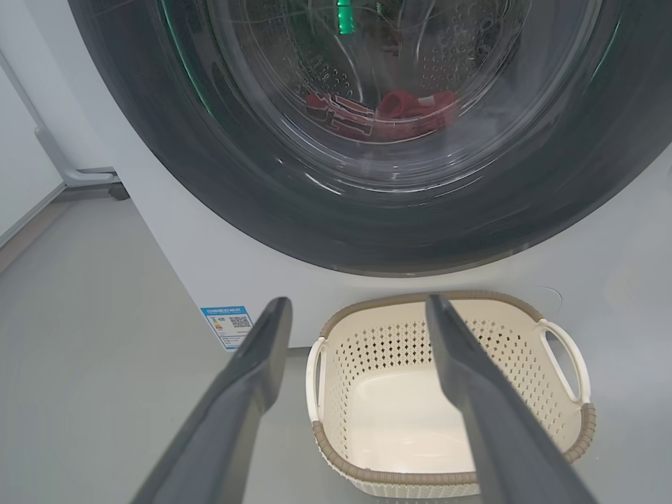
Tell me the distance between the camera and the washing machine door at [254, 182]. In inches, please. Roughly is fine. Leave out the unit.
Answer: 13
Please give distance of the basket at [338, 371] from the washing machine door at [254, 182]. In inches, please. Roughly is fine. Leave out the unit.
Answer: 11
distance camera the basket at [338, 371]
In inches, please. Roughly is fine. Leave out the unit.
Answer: 18
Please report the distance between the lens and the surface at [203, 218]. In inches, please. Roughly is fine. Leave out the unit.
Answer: 15
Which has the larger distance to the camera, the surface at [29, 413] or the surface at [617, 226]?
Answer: surface at [29, 413]
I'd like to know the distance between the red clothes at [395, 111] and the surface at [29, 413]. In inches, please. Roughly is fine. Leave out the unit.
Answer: 28
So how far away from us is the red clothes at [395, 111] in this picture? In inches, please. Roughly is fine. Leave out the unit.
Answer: 14
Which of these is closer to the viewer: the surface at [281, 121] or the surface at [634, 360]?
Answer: surface at [281, 121]
